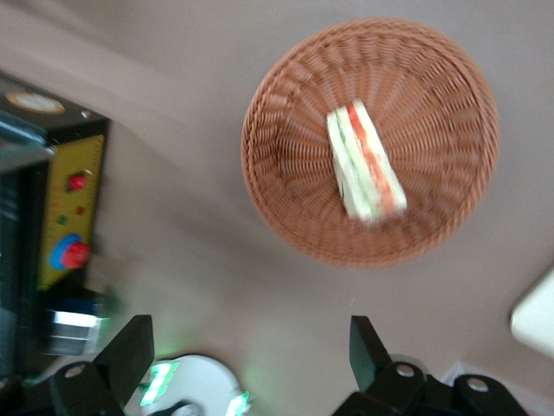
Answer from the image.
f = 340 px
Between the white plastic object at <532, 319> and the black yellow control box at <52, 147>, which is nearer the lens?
The black yellow control box is the nearer one.
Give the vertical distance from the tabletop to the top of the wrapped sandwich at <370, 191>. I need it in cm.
It reaches 13.1 centimetres.
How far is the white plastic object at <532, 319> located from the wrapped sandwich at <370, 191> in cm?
I'd say 35.8 centimetres.
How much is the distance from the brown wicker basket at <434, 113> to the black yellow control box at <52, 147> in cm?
Close to 46.1 centimetres.
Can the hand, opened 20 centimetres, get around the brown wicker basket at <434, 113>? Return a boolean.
False
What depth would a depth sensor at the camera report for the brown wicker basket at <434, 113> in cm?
The depth is 40.7 centimetres.
